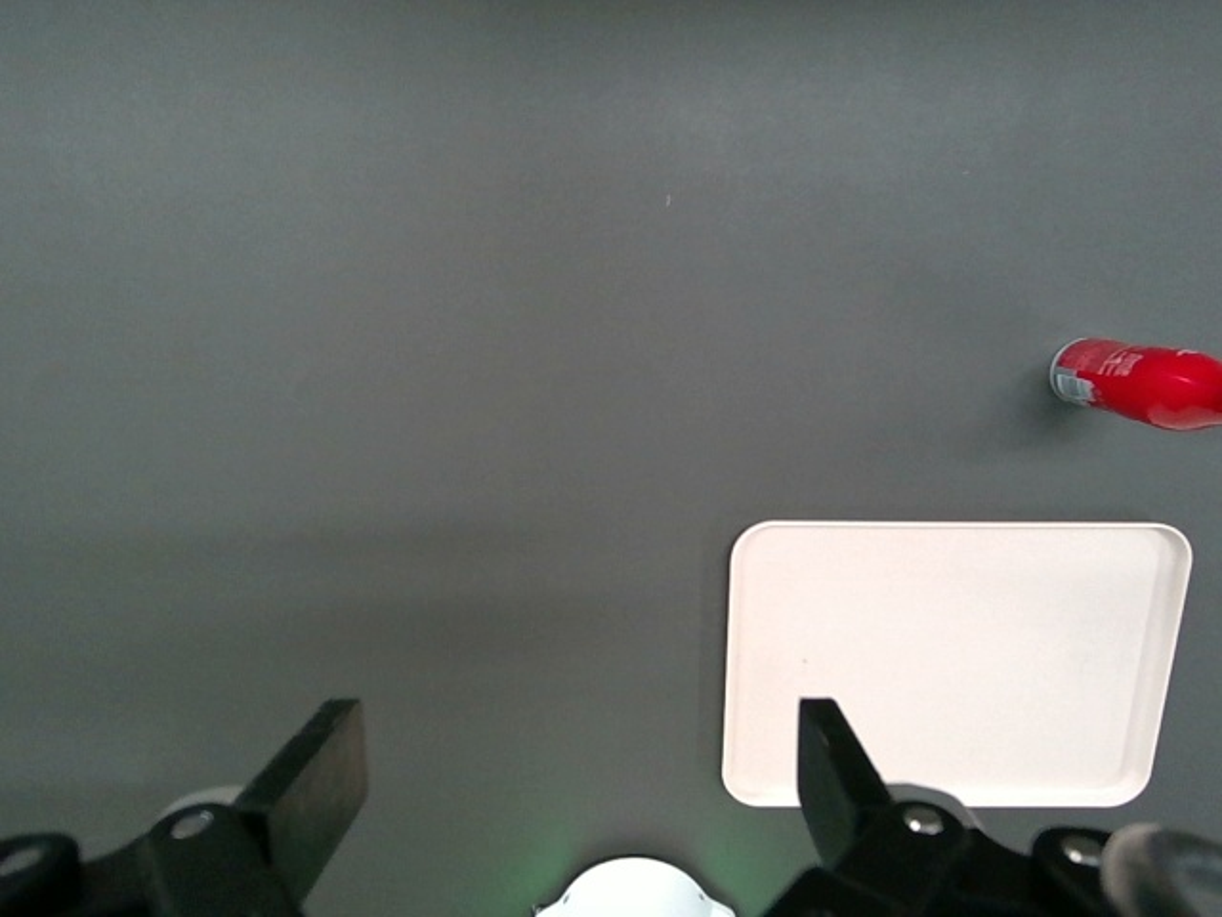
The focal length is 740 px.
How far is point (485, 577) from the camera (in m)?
0.598
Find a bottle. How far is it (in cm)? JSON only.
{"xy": [1159, 386], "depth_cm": 44.7}
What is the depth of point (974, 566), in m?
0.597
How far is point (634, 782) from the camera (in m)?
0.642
